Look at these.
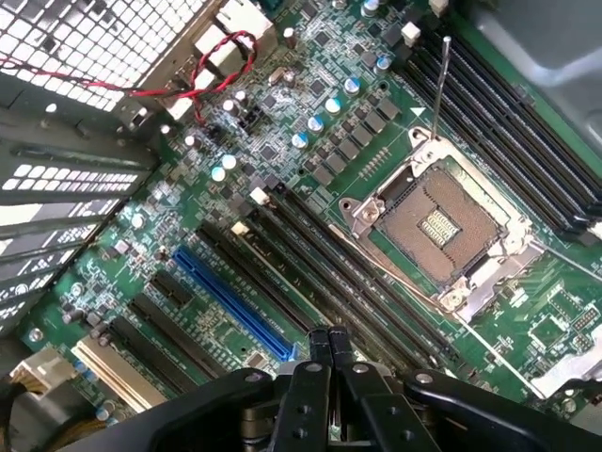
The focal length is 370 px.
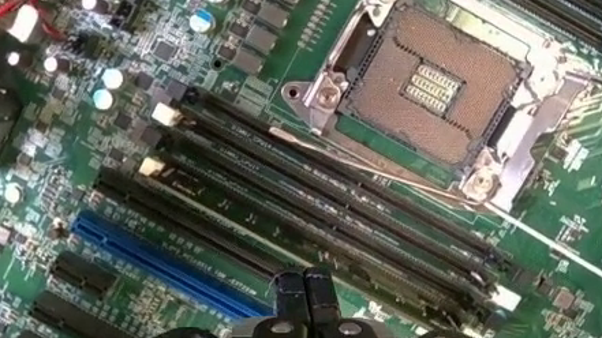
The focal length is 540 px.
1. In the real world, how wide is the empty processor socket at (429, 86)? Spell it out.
Fifty-eight millimetres.
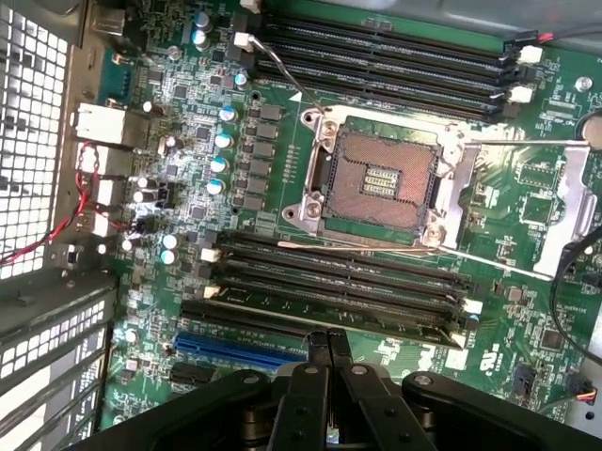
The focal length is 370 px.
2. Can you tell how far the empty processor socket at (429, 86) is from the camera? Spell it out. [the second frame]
Two hundred twelve millimetres.
